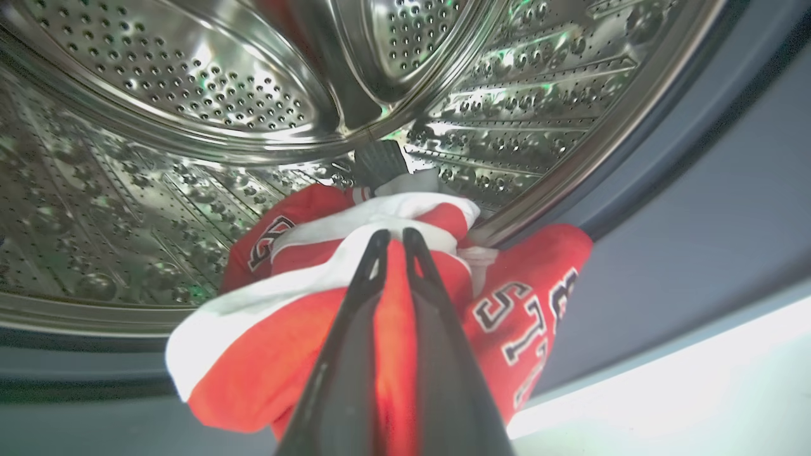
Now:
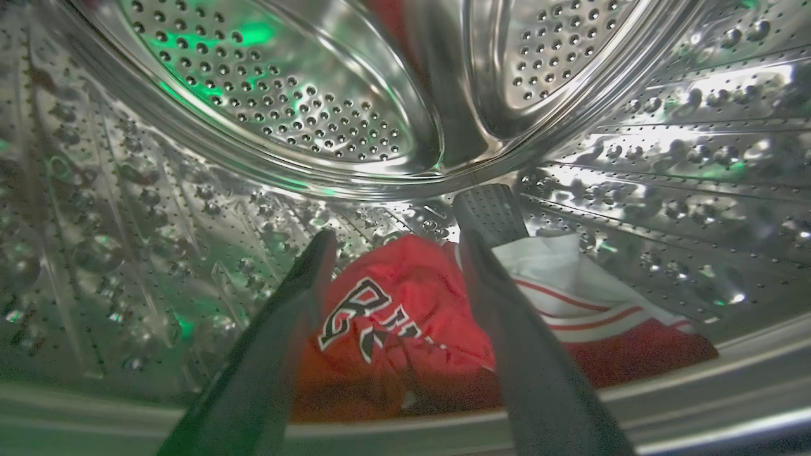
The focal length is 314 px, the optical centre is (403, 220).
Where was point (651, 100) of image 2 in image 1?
[486, 65]
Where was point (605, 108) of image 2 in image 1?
[459, 73]
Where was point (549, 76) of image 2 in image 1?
[417, 49]
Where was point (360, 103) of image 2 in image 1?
[263, 79]
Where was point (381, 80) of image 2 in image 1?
[277, 59]
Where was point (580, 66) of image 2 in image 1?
[439, 40]
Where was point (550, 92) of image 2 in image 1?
[420, 62]
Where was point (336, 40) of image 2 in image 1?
[231, 29]
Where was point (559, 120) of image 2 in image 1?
[431, 84]
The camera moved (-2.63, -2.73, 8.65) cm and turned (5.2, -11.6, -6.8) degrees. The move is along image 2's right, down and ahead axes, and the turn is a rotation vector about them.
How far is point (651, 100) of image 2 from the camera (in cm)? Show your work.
In image 1: (486, 65)
Lens distortion: small
With the camera's turn undone = (486, 65) rotated by (-5.2, 11.6, 6.8) degrees = (571, 103)
Shift in x = 571 − 651 = -80 px
Pixels from centre = 571 − 403 = 168 px
Depth = (focal length × move right − pixels from centre × move ahead) ÷ shift = (314 × (-2.63) − 168 × 8.65) ÷ (-80) = (-825.82 − 1453.2) ÷ (-80) = -2279.02 ÷ (-80) = 28.5 cm
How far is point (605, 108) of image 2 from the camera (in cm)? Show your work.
In image 1: (459, 73)
Lens distortion: small
With the camera's turn undone = (459, 73) rotated by (-5.2, 11.6, 6.8) degrees = (541, 110)
Shift in x = 541 − 605 = -64 px
Pixels from centre = 541 − 403 = 138 px
Depth = (focal length × move right − pixels from centre × move ahead) ÷ shift = (314 × (-2.63) − 138 × 8.65) ÷ (-64) = (-825.82 − 1193.7) ÷ (-64) = -2019.52 ÷ (-64) = 31.6 cm
